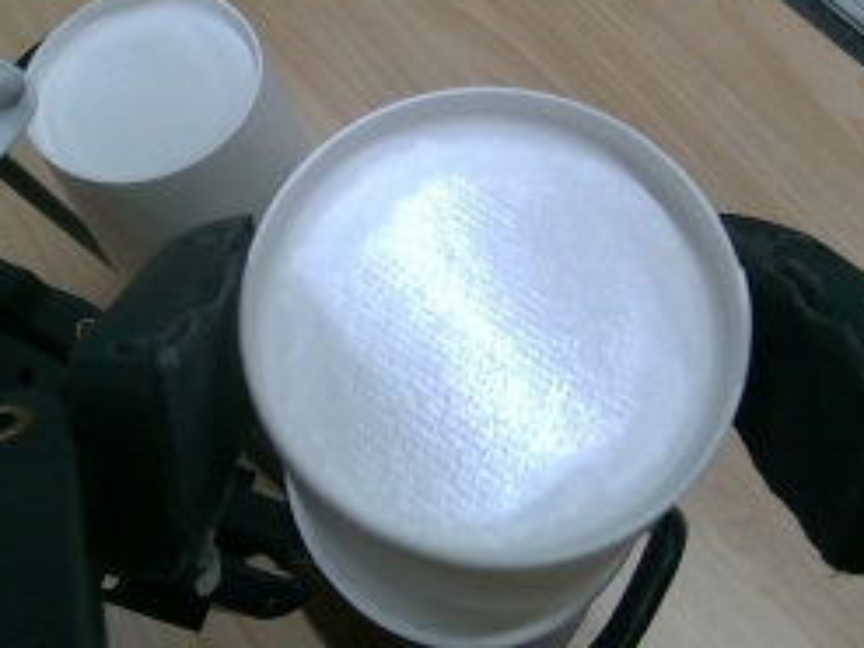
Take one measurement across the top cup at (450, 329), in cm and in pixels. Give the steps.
True size ≈ 5.1 cm
Edges: (285, 186), (664, 514)
Apparent size = √((664 - 285)² + (514 - 186)²) = 501 px
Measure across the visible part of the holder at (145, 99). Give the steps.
True size ≈ 5.2 cm
Edges: (54, 171), (265, 60)
Apparent size = √((265 - 54)² + (171 - 60)²) = 238 px
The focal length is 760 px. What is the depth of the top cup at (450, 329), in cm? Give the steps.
Depth = focal length · true size / apparent size = 760 · 5.1 / 501 = 7.7 cm
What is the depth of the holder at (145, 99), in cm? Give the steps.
Depth = focal length · true size / apparent size = 760 · 5.2 / 238 = 16.6 cm
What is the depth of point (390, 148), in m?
0.088
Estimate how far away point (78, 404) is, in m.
0.066
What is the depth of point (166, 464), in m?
0.068
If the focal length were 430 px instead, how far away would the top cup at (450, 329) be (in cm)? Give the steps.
Depth = focal length · true size / apparent size = 430 · 5.1 / 501 = 4.4 cm
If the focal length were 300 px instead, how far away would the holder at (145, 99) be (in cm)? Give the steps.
Depth = focal length · true size / apparent size = 300 · 5.2 / 238 = 6.6 cm
